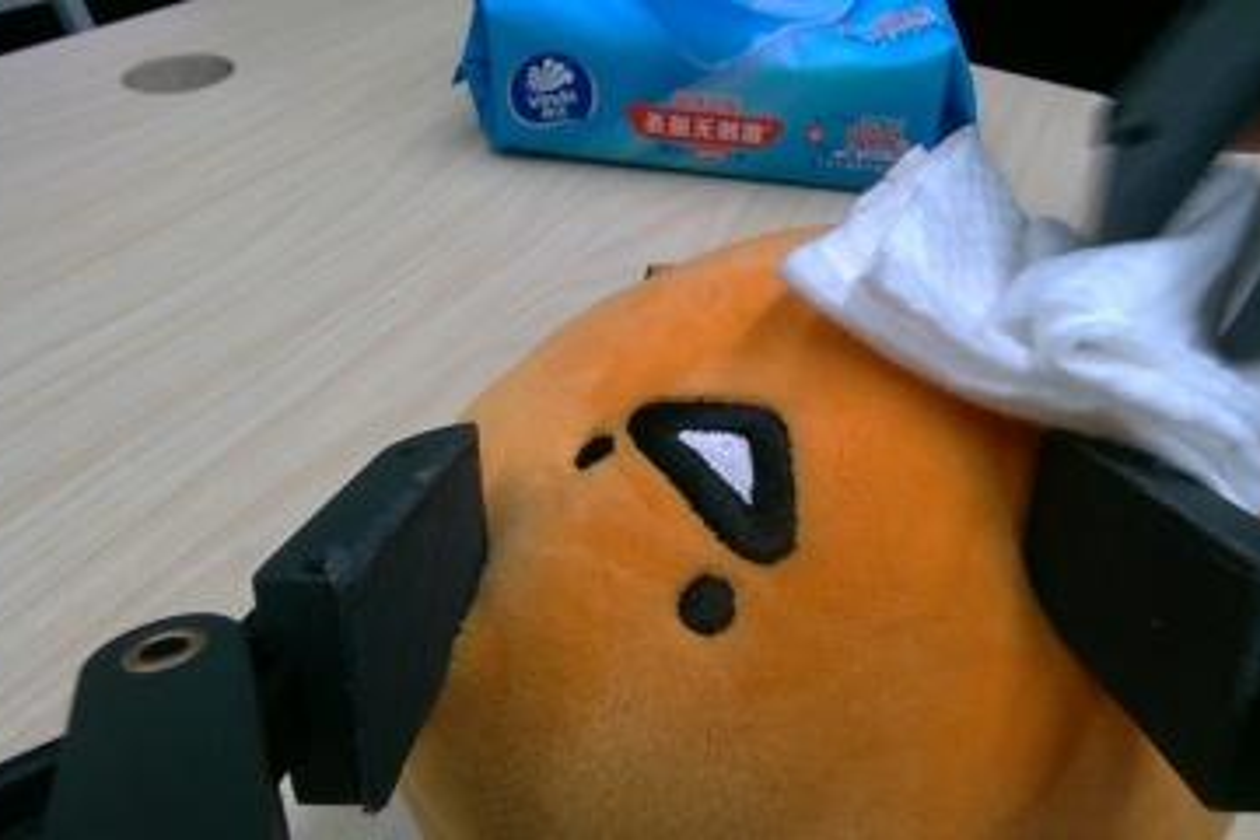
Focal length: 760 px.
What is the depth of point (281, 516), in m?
0.19
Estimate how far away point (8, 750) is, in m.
0.15
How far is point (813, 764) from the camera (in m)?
0.08
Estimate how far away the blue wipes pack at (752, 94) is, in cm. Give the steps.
Real size ~ 19.7 cm
Edge pixels: (474, 94), (971, 94)
Size in pixels = 971 - 474 = 497 px
Distance = focal length * real size / size in pixels = 760 * 19.7 / 497 = 30.1 cm
